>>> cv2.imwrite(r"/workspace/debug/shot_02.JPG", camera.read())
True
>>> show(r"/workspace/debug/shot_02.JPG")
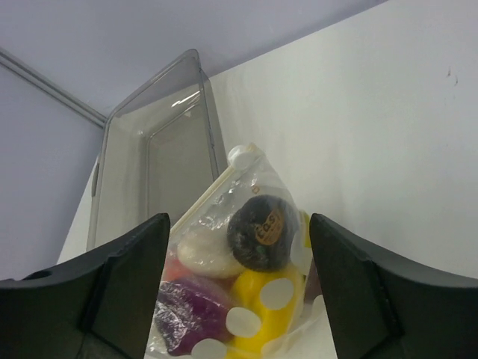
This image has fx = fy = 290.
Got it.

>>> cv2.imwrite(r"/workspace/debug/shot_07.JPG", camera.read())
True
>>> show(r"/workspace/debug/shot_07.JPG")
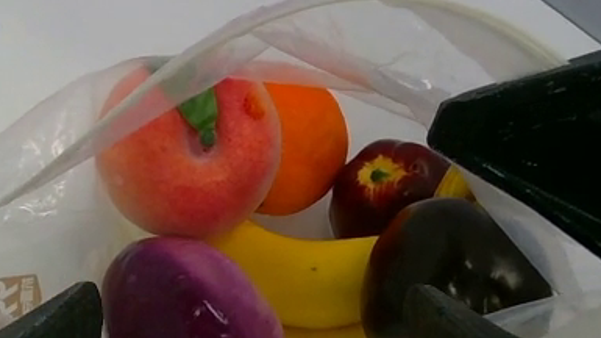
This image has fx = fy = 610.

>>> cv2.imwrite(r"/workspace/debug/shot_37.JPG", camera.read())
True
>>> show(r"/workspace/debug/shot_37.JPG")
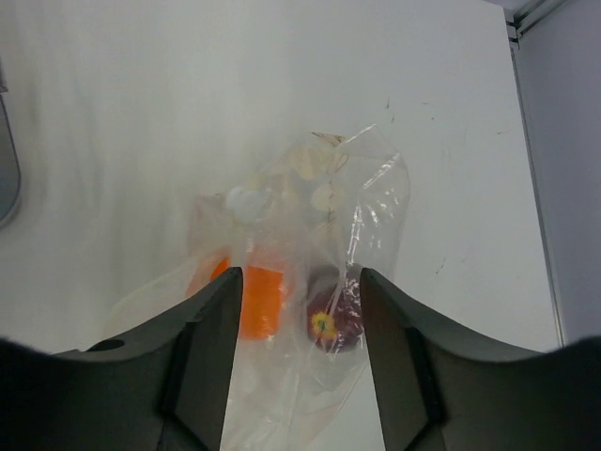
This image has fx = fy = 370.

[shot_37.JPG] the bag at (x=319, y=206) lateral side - Right.
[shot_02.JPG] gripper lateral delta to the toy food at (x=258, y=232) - Right by 1.4 cm.
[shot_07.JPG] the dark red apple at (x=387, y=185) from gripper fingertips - 15.4 cm.
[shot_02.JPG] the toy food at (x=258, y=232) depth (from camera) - 22.4 cm.
